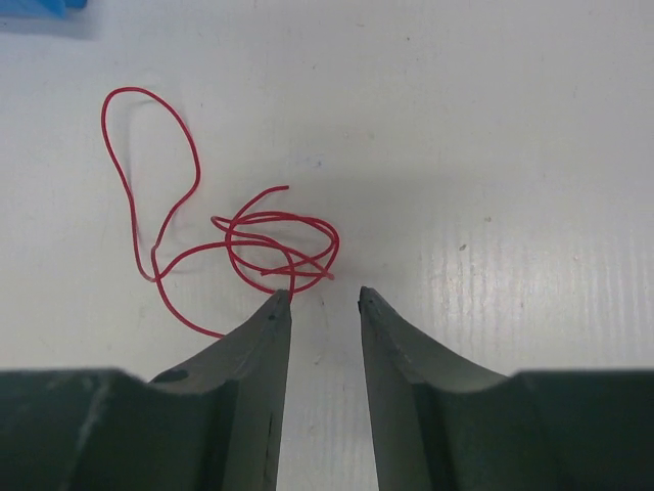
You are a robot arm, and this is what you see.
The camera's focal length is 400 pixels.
Point [51, 359] or point [618, 103]: which one is nearer the camera? Answer: Point [618, 103].
What's the depth of point [142, 351] in this frame? Report lengths in inches. Answer: 8.0 inches.
How far does the camera sit from point [113, 92]? Report lengths in inches. Answer: 8.3 inches.
